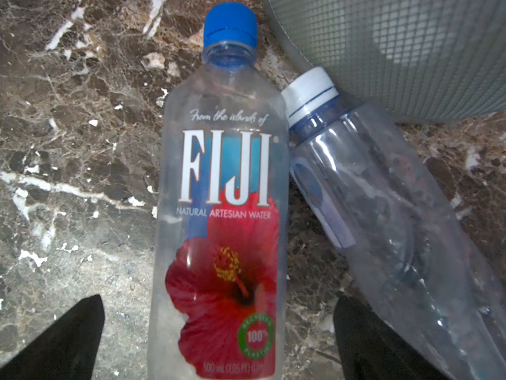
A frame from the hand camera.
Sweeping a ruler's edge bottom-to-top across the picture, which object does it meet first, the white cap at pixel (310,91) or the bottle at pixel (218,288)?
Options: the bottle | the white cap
the bottle
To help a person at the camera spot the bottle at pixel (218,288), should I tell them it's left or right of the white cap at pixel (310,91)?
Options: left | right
left
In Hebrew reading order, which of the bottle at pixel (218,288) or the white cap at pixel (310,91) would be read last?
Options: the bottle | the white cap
the bottle
